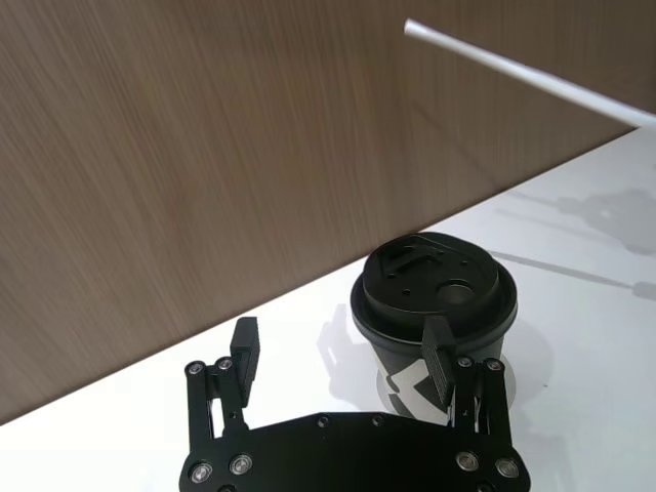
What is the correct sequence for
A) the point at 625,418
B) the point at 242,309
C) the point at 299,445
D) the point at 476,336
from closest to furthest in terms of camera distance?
the point at 299,445 < the point at 476,336 < the point at 625,418 < the point at 242,309

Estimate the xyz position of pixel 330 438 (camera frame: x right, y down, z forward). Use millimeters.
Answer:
(0, 59, 120)

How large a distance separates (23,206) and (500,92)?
20.10 inches

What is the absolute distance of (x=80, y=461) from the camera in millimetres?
311

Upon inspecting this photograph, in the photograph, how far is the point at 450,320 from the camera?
194 millimetres

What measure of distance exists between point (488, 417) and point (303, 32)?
352mm

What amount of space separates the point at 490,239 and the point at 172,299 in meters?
0.35

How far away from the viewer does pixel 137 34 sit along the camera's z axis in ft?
1.03

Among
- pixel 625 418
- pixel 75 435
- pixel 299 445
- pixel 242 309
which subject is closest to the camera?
pixel 299 445

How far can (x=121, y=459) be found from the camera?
306mm

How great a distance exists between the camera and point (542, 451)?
23.8 cm

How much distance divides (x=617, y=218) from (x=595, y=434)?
0.31 m

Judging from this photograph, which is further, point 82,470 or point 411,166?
point 411,166

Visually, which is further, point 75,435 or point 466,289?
point 75,435

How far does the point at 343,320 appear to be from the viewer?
0.40m

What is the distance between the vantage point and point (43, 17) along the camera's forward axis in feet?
0.93

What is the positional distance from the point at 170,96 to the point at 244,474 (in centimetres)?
31.6

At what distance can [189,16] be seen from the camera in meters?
0.33

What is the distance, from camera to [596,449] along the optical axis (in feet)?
0.77

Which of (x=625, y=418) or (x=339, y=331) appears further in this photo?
(x=339, y=331)

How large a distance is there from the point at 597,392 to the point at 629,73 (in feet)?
1.87

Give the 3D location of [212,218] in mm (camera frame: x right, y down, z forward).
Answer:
(-111, -20, 385)

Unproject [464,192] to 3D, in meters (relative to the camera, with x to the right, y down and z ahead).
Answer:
(0.179, -0.063, 0.534)
